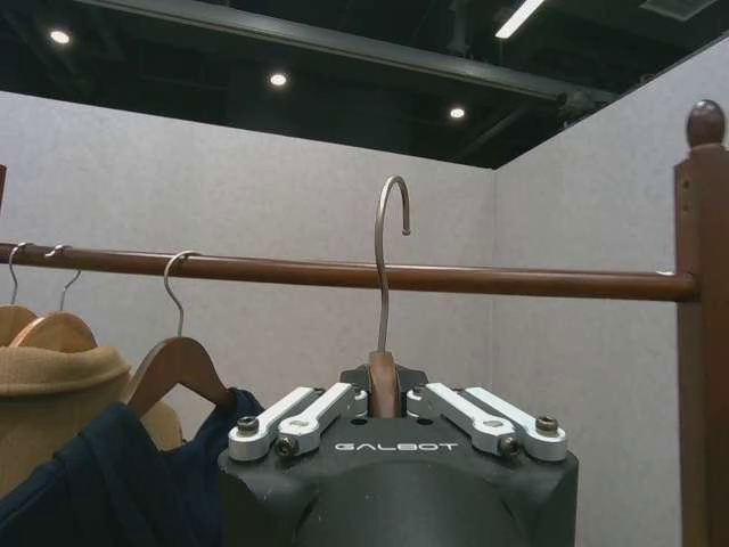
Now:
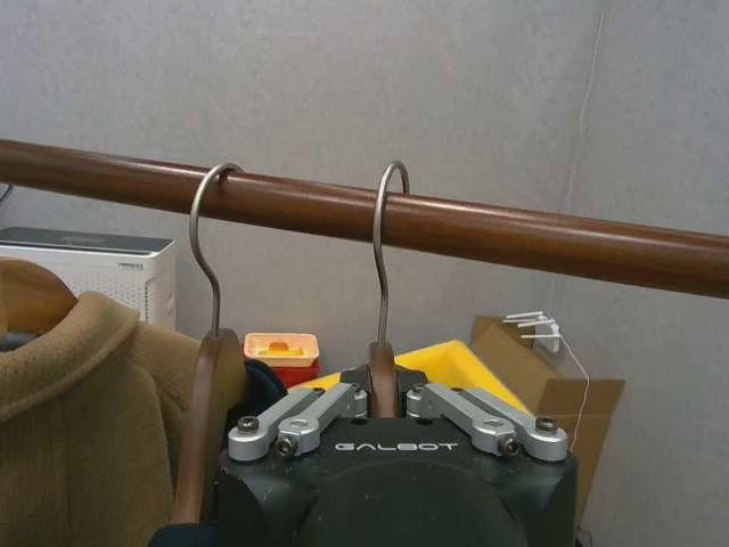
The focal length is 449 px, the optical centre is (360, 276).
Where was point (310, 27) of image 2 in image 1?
[268, 202]
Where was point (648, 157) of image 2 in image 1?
hidden
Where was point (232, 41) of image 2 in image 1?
[205, 212]
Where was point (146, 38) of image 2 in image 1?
[135, 210]
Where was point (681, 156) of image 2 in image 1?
hidden
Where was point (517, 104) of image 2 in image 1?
[438, 255]
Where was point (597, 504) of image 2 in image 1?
out of view
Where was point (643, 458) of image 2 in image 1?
out of view
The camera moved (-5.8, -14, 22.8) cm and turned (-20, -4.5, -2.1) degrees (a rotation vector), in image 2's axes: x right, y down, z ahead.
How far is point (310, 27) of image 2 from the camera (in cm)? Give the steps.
Match in image 1: (268, 202)
Lens distortion: small
With the camera's turn undone = (268, 202) rotated by (20, 4.5, 2.1) degrees = (301, 23)
Shift in x = 301 − 310 = -9 px, too small to triangulate
Depth by eye ≈ 158.2 cm
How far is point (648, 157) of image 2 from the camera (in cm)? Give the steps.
Match in image 1: hidden, so can't triangulate
Depth by eye ≈ 147.7 cm
